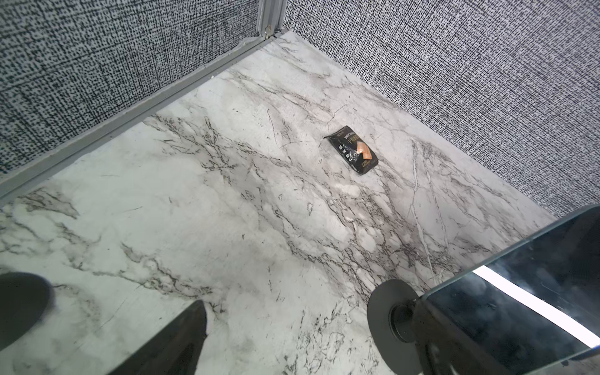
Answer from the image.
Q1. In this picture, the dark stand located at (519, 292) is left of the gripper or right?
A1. right

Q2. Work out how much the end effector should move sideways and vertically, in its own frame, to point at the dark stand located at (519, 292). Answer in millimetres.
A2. right 156 and down 44

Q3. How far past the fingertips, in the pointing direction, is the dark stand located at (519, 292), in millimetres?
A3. 43

